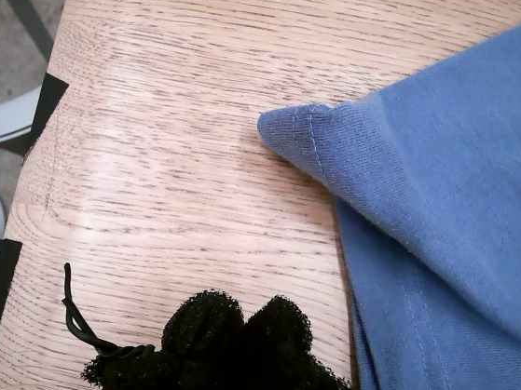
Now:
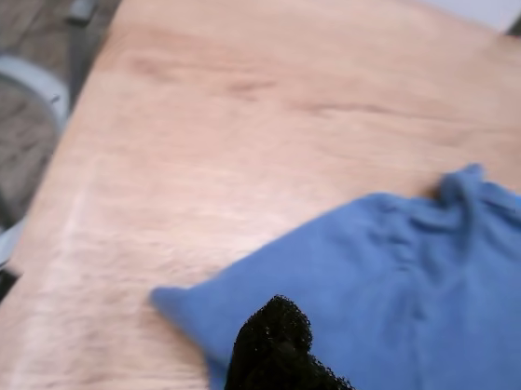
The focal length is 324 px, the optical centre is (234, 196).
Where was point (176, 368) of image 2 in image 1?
[293, 226]
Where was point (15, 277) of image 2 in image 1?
[63, 85]
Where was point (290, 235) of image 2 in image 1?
[473, 51]
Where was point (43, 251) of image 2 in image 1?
[98, 50]
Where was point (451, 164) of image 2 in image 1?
out of view
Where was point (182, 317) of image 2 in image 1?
[319, 151]
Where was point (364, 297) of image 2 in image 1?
out of view
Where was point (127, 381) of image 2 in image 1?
[226, 235]
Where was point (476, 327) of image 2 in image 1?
out of view
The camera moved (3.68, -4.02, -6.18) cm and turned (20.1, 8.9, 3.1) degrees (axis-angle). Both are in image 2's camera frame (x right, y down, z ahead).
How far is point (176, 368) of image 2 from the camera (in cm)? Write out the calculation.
In image 1: (293, 226)
Lens distortion: small
Corrected for the turn = (293, 226) rotated by (-20.1, -8.9, -3.1) degrees = (250, 346)
Shift in x = 250 - 176 = 74 px
Pixels from centre = 250 - 234 = 16 px
Depth = (focal length * move right - pixels from centre * move ahead) / shift = (324 * 3.68 - 16 * (-6.18)) / 74 = (1192.32 - (-98.88)) / 74 = 1291.2 / 74 = 17.4 cm
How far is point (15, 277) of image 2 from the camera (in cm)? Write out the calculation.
In image 1: (63, 85)
Lens distortion: small
Corrected for the turn = (63, 85) rotated by (-20.1, -8.9, -3.1) degrees = (1, 209)
Shift in y = 209 - 277 = -68 px
Pixels from centre = 209 - 196 = 13 px
Depth = (focal length * move down - pixels from centre * move ahead) / shift = (324 * (-4.02) - 13 * (-6.18)) / (-68) = (-1302.48 - (-80.34)) / (-68) = -1222.14 / (-68) = 18.0 cm
